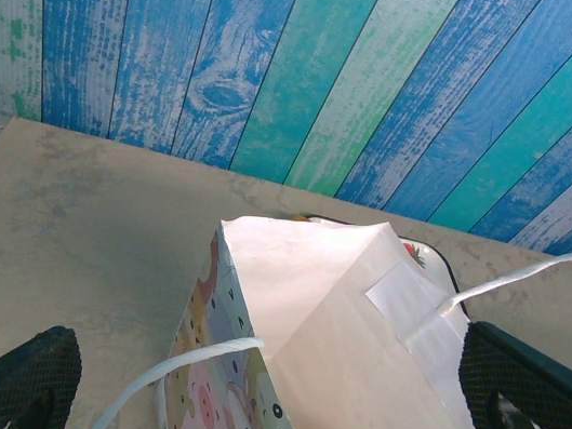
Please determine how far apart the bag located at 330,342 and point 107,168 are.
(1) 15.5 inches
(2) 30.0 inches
1
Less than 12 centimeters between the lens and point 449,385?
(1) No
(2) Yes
1
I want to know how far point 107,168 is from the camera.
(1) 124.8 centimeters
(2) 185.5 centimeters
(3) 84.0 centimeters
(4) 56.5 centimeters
4
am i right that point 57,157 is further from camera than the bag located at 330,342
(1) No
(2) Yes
2
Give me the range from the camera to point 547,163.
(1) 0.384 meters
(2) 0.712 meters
2
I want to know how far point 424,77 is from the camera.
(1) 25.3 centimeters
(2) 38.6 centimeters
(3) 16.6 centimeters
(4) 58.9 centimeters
4
